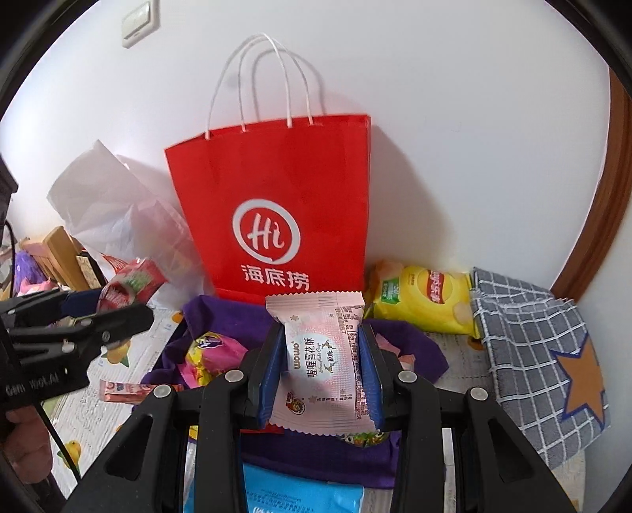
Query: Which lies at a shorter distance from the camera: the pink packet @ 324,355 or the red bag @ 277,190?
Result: the pink packet
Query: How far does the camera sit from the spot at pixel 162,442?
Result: around 4.2 centimeters
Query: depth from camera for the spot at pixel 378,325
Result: around 31.3 centimeters
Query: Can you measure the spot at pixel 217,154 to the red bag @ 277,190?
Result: around 7.6 centimeters
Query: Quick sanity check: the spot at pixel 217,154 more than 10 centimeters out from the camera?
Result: yes
